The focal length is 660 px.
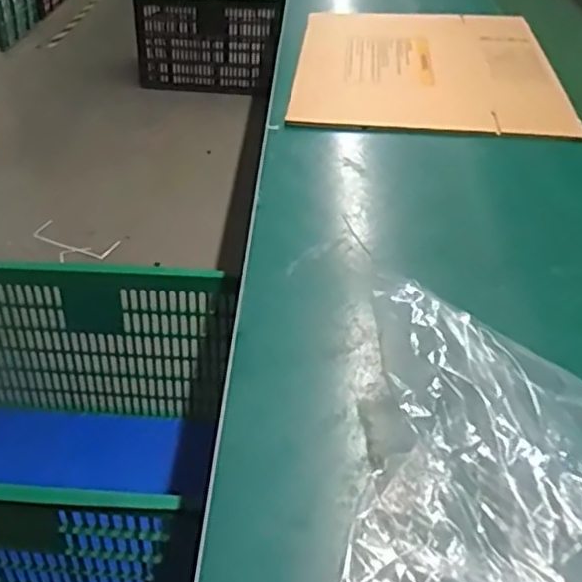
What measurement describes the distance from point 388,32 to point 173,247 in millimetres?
931

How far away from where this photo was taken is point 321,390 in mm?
600

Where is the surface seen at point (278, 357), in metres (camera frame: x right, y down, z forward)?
(-0.015, 0.059, 0.624)

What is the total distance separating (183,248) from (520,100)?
3.661 ft

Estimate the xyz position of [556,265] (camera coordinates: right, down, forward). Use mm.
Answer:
(278, -33, 750)

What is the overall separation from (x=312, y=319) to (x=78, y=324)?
29.42 inches

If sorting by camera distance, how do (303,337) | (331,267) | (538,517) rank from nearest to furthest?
(538,517) < (303,337) < (331,267)

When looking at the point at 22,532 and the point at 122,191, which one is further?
the point at 122,191

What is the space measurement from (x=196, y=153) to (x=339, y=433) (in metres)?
1.80

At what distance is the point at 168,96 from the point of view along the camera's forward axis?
100.81 inches

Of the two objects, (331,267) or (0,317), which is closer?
(331,267)

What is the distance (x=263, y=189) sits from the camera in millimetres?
831

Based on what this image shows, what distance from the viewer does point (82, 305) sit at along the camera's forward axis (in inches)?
48.53

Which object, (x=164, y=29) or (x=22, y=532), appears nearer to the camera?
(x=22, y=532)

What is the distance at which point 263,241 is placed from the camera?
29.65 inches

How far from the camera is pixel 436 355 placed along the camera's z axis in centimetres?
52.6

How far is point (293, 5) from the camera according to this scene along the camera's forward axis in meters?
1.67

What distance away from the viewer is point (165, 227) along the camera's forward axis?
1943mm

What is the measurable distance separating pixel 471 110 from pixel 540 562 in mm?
670

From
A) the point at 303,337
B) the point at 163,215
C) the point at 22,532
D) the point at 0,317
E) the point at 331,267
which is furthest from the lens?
the point at 163,215

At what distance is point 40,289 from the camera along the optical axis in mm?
1191

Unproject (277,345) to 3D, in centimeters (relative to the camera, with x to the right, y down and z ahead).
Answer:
(-1.6, 4.9, 63.6)

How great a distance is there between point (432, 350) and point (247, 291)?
0.739 feet
